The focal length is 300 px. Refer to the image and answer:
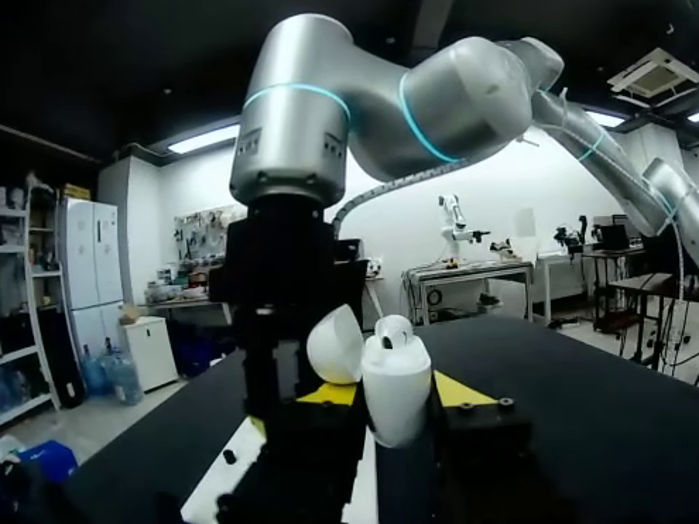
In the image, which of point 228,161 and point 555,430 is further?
point 228,161

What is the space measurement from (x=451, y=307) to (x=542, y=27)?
3361mm

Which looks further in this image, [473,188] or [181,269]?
[181,269]

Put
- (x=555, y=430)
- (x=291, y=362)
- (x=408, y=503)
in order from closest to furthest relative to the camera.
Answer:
(x=408, y=503)
(x=555, y=430)
(x=291, y=362)

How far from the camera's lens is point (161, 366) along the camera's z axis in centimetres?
224.8

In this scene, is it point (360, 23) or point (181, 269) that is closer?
point (360, 23)

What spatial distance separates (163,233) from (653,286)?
451.4cm

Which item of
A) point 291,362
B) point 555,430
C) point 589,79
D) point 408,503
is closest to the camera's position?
point 408,503

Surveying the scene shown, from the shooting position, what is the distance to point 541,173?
9.489ft

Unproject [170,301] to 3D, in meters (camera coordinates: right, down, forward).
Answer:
(-1.948, 0.409, 2.765)

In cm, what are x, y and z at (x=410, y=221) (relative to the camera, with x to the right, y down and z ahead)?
(62.6, -42.8, 303.8)

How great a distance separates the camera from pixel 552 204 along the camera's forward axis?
9.388ft

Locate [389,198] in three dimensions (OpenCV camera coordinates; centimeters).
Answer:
(40.7, -67.1, 307.6)

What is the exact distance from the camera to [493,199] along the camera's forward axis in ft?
9.68

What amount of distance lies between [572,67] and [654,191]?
12.484 ft

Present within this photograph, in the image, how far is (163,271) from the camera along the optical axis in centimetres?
316.5

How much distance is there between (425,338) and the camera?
23.25 inches

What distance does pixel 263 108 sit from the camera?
20.0cm

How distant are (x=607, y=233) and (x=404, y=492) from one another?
295.6 centimetres

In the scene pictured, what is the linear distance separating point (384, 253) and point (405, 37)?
7.617ft

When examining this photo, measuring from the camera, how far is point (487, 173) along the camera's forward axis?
2968mm

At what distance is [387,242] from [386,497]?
2.93m

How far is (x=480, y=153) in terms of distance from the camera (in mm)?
219
